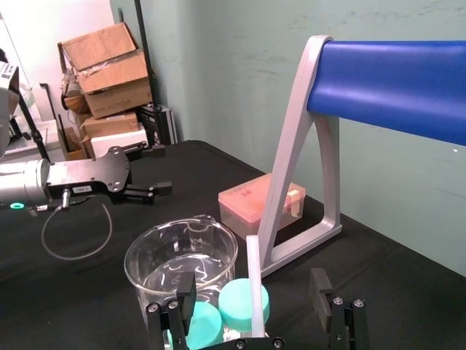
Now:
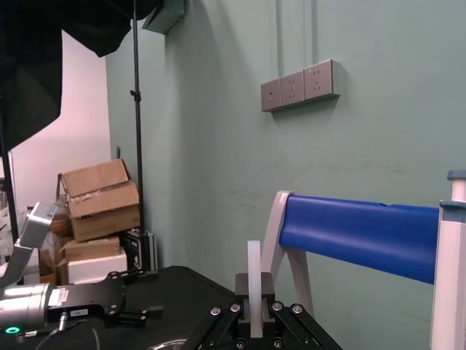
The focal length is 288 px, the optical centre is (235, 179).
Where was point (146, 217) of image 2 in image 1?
[161, 91]
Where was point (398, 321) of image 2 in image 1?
[426, 195]
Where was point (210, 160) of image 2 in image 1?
[224, 16]
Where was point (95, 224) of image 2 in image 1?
[109, 99]
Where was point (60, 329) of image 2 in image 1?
[64, 205]
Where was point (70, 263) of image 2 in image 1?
[92, 140]
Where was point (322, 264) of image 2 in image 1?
[350, 137]
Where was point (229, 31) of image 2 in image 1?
out of view
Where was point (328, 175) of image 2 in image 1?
[372, 26]
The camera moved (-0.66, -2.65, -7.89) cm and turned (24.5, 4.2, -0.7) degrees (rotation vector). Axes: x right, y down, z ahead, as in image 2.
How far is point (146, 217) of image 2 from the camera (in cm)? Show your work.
Match in image 1: (161, 91)
Lens distortion: small
Without the rotation = (161, 91) rotated by (-24.5, -4.2, 0.7) degrees = (141, 215)
Parallax in x = 141 − 146 = -5 px, too small to triangulate
Estimated depth ≈ 191.4 cm
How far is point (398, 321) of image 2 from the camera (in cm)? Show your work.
Match in image 1: (426, 195)
Lens distortion: small
Without the rotation = (426, 195) rotated by (-24.5, -4.2, 0.7) degrees = (417, 328)
Parallax in x = 417 − 398 = 19 px
Pixels from centre = 417 − 235 = 182 px
Depth = (focal length × move right − pixels from centre × move ahead) / parallax = (288 × (-0.66) − 182 × (-7.89)) / 19 = (-190.08 − (-1435.98)) / 19 = 1245.9 / 19 = 65.6 cm
